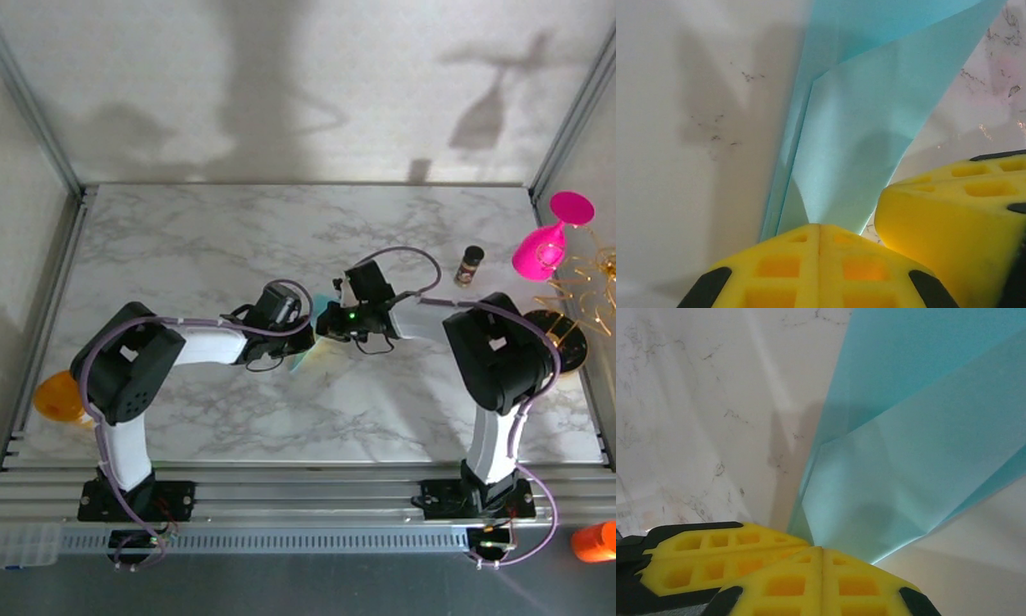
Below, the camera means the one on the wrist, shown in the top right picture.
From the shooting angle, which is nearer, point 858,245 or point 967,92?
point 858,245

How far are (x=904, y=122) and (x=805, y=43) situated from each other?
0.05 metres

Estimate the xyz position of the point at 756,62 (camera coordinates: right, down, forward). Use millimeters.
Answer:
(-18, -26, 79)

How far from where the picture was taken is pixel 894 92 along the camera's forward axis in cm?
10.5

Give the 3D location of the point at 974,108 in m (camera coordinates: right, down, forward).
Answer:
(0.078, -0.023, 0.141)

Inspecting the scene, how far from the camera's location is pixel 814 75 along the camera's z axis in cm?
8.8

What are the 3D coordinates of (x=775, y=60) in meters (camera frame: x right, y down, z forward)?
(-0.013, -0.027, 0.082)

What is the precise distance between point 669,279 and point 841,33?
0.290 feet

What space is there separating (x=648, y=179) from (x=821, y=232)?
0.159 ft

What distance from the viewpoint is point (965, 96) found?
13.6cm

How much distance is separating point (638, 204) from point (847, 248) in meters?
0.05

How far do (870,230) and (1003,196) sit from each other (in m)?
0.05

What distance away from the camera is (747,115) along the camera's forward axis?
7.9 centimetres

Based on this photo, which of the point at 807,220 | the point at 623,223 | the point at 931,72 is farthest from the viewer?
the point at 931,72

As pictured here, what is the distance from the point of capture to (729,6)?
0.07 m

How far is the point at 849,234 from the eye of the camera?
0.08 m

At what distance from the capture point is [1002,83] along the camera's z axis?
154 mm

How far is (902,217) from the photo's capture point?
77 millimetres

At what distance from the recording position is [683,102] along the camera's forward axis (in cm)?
6.9

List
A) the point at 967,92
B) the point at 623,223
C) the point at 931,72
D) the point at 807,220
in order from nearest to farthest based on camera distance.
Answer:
the point at 623,223, the point at 807,220, the point at 931,72, the point at 967,92

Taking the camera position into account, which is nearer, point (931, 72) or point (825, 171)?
point (825, 171)

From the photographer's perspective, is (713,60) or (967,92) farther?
(967,92)

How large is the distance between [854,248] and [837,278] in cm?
1.4
